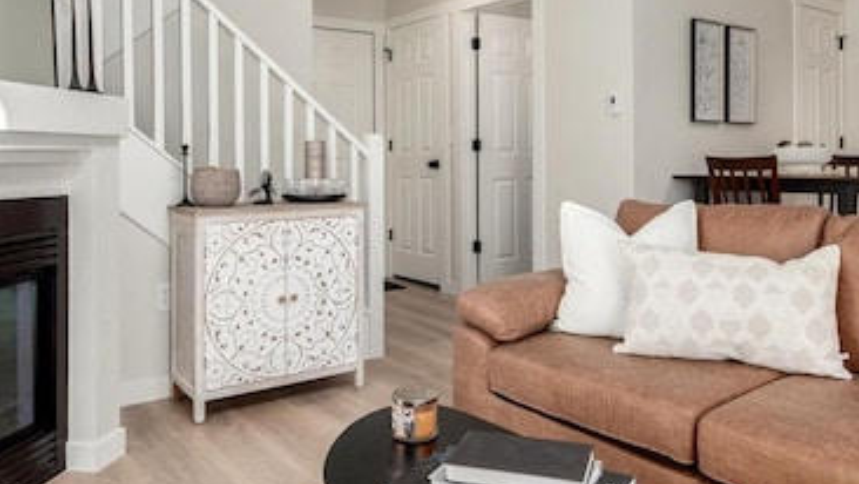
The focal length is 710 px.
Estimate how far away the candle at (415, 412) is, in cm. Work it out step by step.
Edge pixels: (415, 387), (415, 444)
Physical size ~ 12.2 cm
Size in the image = 444 - 387 = 57 px
Depth = focal length * physical size / size in the image = 710 * 12.2 / 57 = 152.0 cm
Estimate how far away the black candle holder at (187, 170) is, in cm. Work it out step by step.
Edge pixels: (185, 142), (187, 205)
Physical size ~ 27.5 cm
Size in the image = sqrt((187 - 185)**2 + (205 - 142)**2) = 63 px
Depth = focal length * physical size / size in the image = 710 * 27.5 / 63 = 309.9 cm
